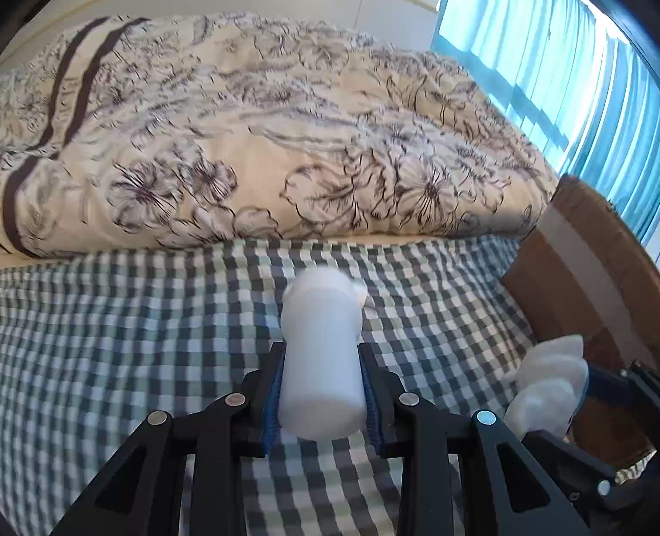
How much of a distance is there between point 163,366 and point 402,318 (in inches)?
7.09

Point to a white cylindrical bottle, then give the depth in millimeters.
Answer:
[320,363], 87 millimeters

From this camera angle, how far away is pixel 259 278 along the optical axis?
0.641 ft

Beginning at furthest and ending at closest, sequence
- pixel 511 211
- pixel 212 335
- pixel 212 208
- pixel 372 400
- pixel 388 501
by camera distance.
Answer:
1. pixel 511 211
2. pixel 212 208
3. pixel 212 335
4. pixel 388 501
5. pixel 372 400

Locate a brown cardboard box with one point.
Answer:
(586, 290)

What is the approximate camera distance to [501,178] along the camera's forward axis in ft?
0.974

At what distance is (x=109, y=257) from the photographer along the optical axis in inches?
6.69

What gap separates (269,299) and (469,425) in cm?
15.6

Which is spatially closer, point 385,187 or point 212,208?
point 212,208

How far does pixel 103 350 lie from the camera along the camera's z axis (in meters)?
0.130

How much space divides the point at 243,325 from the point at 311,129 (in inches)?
7.40

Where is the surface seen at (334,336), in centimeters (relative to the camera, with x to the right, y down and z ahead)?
(0.2, 2.7, 10.3)

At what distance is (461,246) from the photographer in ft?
0.913

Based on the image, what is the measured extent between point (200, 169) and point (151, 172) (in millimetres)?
47

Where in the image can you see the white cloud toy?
(548, 384)

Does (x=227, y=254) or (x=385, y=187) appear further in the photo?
(x=385, y=187)

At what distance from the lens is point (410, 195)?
0.248 m

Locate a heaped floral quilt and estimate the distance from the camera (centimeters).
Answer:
[266,153], 20.9 centimeters

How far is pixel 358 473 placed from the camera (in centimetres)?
11.5

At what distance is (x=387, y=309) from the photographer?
0.677ft

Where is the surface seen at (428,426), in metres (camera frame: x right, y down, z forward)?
(0.029, 0.045, 0.063)

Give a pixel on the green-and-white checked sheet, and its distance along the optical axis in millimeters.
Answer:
(117, 333), 143 millimeters
